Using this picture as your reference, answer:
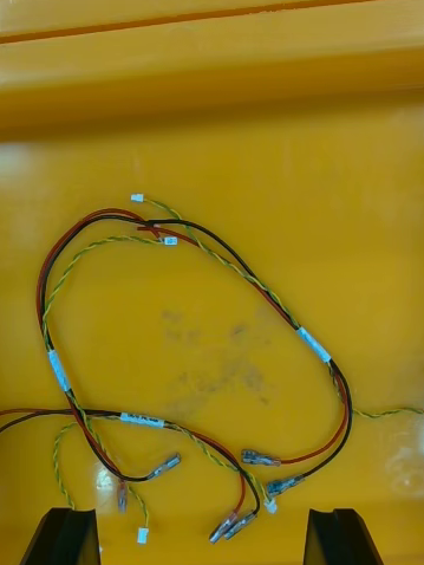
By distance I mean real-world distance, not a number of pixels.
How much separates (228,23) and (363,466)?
231mm

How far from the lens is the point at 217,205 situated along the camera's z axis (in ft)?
0.739

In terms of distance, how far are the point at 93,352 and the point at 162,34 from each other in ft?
0.514

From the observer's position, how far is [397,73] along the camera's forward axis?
183 millimetres

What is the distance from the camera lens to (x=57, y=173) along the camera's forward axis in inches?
8.74

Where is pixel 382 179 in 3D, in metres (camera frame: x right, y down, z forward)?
(0.080, -0.049, 0.222)

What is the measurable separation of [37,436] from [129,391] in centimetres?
6.1

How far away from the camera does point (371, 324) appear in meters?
0.240

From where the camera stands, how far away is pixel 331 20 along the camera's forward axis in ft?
0.486

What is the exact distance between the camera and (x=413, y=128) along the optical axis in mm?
216

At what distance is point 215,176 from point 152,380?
0.362ft

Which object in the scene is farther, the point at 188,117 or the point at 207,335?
the point at 207,335

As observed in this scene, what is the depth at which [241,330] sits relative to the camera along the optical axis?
0.241 meters

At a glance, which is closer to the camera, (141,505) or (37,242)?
(37,242)

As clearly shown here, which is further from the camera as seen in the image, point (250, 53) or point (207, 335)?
point (207, 335)

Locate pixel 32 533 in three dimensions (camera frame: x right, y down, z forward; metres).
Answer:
(-0.109, 0.153, 0.275)

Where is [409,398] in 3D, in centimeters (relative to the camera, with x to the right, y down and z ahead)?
(10.6, 6.3, 25.0)

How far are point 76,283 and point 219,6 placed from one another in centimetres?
14.2

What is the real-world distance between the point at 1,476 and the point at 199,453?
0.383 feet

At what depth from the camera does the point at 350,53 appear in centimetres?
15.2

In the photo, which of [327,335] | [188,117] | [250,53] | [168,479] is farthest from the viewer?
[168,479]

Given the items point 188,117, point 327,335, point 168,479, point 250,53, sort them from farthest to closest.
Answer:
point 168,479 > point 327,335 > point 188,117 > point 250,53

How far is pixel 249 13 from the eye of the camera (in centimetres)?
14.8
